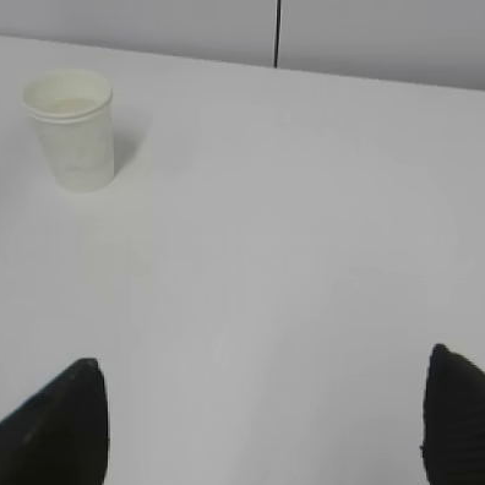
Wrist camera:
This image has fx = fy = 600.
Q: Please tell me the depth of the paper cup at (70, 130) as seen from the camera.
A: 45.9 cm
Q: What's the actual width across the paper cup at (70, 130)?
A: 5.9 cm
